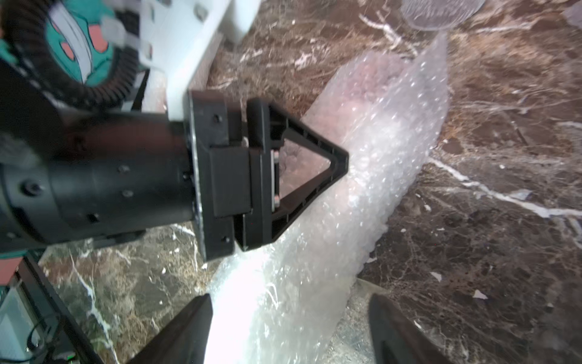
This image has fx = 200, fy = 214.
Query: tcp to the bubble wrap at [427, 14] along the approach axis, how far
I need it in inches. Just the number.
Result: 9.7
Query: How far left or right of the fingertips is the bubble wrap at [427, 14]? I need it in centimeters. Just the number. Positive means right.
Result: 16.6
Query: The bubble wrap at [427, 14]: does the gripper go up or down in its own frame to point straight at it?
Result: up
